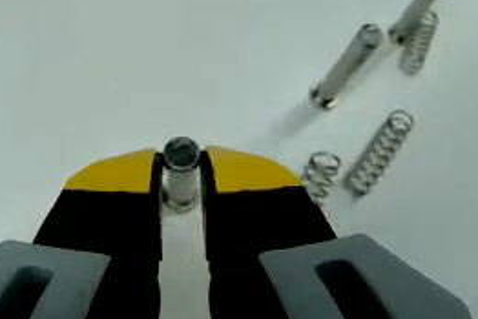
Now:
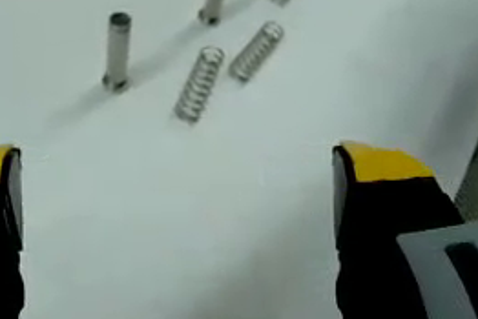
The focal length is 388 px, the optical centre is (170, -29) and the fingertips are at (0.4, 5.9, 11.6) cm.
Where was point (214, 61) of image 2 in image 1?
[328, 170]
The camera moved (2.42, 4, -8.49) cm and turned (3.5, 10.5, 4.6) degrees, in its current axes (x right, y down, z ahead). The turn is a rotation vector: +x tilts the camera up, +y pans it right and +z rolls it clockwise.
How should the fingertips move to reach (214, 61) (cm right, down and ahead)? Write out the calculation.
Match in image 1: (328, 170)
Lens distortion: too large to triangulate
Estimated depth: about 24.4 cm
Right of the camera = (x - centre x) * depth / focal length = (214 - 170) * 24.4 / 388 = 2.8 cm
Down from the camera = (y - centre y) * depth / focal length = (61 - (-29)) * 24.4 / 388 = 5.7 cm
From the fingertips = (right, down, depth) - fingertips = (2.8, 5.7, 24.4) - (0.4, 5.9, 11.6) = (2.4, -0.2, 12.8) cm
Between the fingers? no
